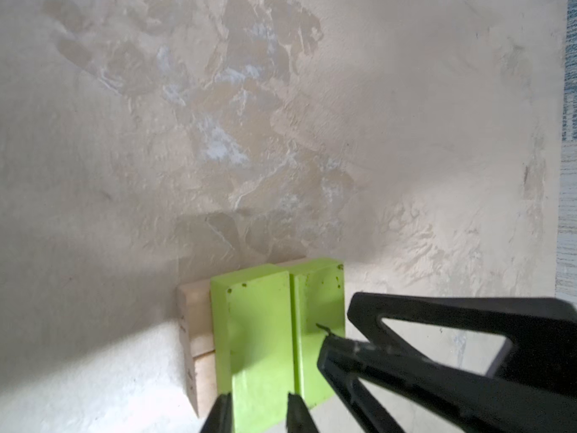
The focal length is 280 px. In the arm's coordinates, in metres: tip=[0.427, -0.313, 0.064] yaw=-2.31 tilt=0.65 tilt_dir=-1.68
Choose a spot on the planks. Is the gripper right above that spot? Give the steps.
Planks: at (194, 329)
Spot straight below the gripper: (236, 363)
Gap right in the image ≈ -0.011 m
Gap up in the image ≈ 0.010 m
Image right, in the arm's axes = (cos(yaw), sin(yaw)) = (cos(-2.31), sin(-2.31)) = (-0.674, -0.739)
Image up, in the arm's axes = (-sin(yaw), cos(yaw)) = (0.739, -0.674)
Move = gap right × image right + gap up × image up = -0.011 × (-0.674, -0.739) + 0.010 × (0.739, -0.674) = (0.015, 0.001) m
Goal = tip + move = (0.427, -0.313) + (0.015, 0.001) = (0.442, -0.312) m
Length of the move = √(0.015² + 0.001²) = 0.015 m
Lined up (within 0.02 m)? 0.015 < 0.02, so yes
